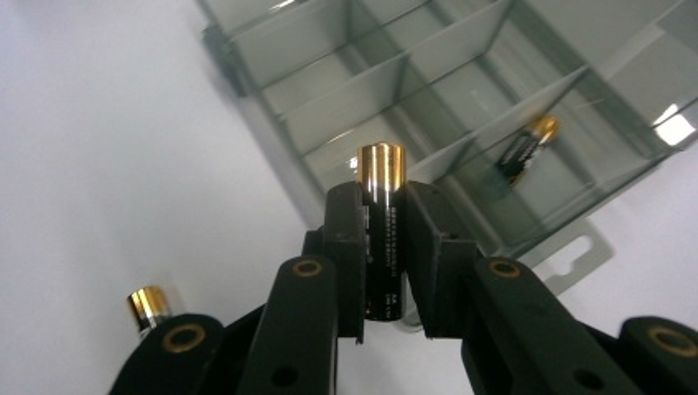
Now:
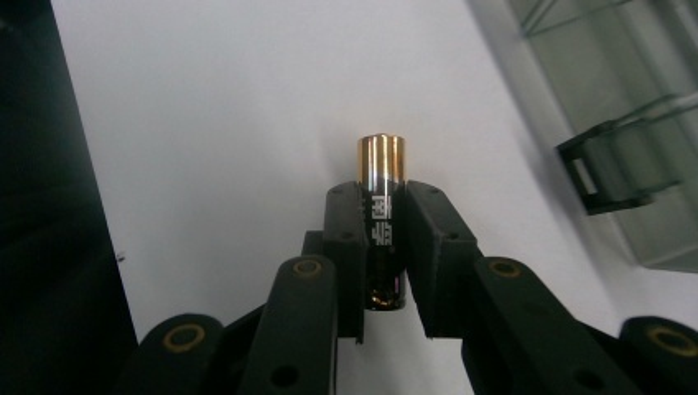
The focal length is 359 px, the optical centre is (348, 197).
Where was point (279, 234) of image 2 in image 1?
[124, 347]
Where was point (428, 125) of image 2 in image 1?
[234, 238]
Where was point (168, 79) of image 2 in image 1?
[32, 239]
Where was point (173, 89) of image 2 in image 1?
[36, 246]
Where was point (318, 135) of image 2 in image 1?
[151, 262]
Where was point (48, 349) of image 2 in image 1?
out of view
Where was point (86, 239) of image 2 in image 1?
out of view
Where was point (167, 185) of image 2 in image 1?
[31, 325]
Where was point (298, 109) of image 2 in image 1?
[134, 244]
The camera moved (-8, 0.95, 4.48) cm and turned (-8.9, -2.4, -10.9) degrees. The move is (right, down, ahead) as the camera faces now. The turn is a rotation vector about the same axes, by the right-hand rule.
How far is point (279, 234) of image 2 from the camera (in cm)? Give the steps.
In image 1: (124, 347)
Lens distortion: small
Corrected for the turn = (124, 347) rotated by (8.9, 2.4, 10.9) degrees = (135, 243)
Disparity in x = 135 − 279 = -144 px
Pixels from centre = 135 − 348 = -213 px
Depth = (focal length × move right − pixels from centre × move ahead) ÷ disparity = (359 × (-8) − (-213) × 4.48) ÷ (-144) = (-2872 − (-954.24)) ÷ (-144) = -1917.76 ÷ (-144) = 13.3 cm
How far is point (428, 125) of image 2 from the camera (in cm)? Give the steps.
In image 1: (234, 238)
Lens distortion: small
Corrected for the turn = (234, 238) rotated by (8.9, 2.4, 10.9) degrees = (250, 162)
Disparity in x = 250 − 428 = -178 px
Pixels from centre = 250 − 348 = -98 px
Depth = (focal length × move right − pixels from centre × move ahead) ÷ disparity = (359 × (-8) − (-98) × 4.48) ÷ (-178) = (-2872 − (-439.04)) ÷ (-178) = -2432.96 ÷ (-178) = 13.7 cm
